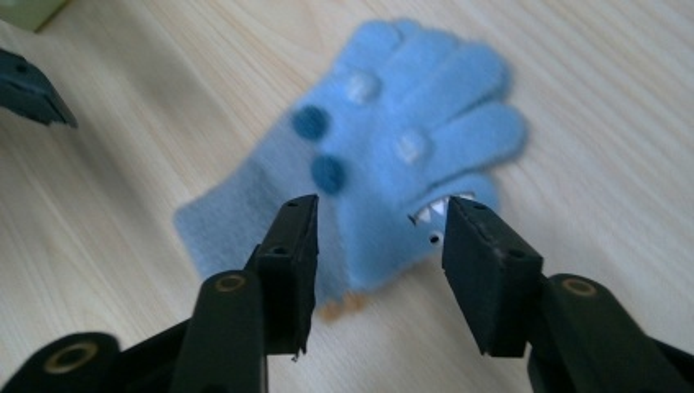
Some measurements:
I need to know which of the spot at (84,63) and the spot at (472,92) is farther from the camera. spot at (84,63)
closest to cam between the spot at (269,84) and the spot at (639,352)? spot at (639,352)
What distance is the spot at (308,226) from the camera at? [mm] Just the number. 86
I need the actual distance from the spot at (639,352) to the spot at (102,200), not the on-screen one. [mm] Just the number. 209
